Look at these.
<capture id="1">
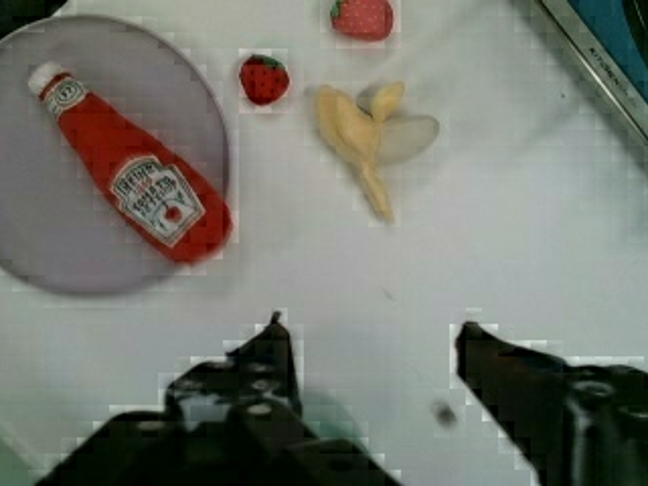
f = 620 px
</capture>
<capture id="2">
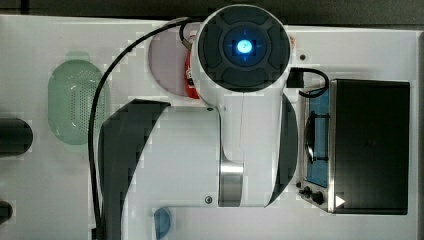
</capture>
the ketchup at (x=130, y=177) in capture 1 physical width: 6 centimeters
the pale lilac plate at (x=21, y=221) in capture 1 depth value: 52 centimeters
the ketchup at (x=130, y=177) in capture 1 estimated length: 20 centimeters
